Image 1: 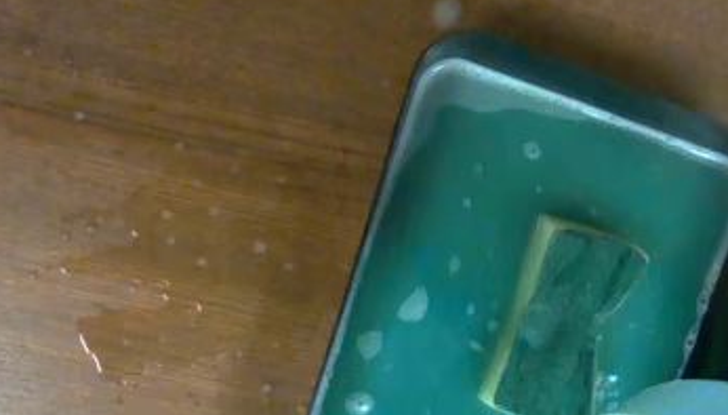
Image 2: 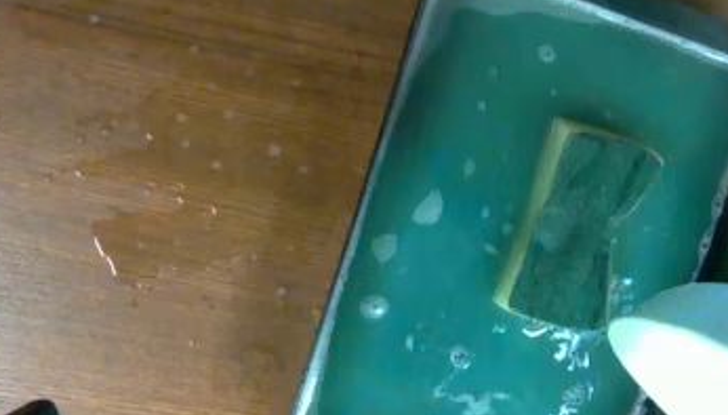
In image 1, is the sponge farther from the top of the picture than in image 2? yes
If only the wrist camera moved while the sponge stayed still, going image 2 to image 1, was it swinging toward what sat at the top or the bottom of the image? the top
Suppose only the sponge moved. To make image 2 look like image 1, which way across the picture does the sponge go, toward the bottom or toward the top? toward the bottom
